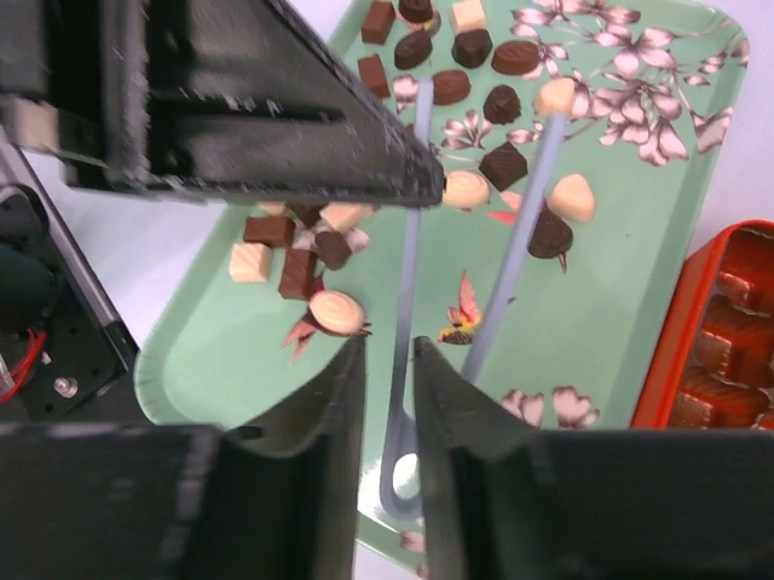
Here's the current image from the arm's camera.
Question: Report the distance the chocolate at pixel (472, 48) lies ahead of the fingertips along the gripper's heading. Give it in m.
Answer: About 0.302 m.

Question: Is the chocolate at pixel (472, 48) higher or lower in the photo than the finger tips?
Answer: In the photo, the chocolate at pixel (472, 48) appears higher than the finger tips.

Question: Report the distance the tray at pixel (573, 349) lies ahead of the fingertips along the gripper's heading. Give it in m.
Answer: About 0.081 m.

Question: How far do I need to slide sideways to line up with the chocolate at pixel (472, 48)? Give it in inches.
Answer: Roughly 2.5 in right.

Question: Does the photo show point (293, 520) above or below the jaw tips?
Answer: In the photo, point (293, 520) is below the jaw tips.

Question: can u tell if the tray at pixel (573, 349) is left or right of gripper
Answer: Right, I think.

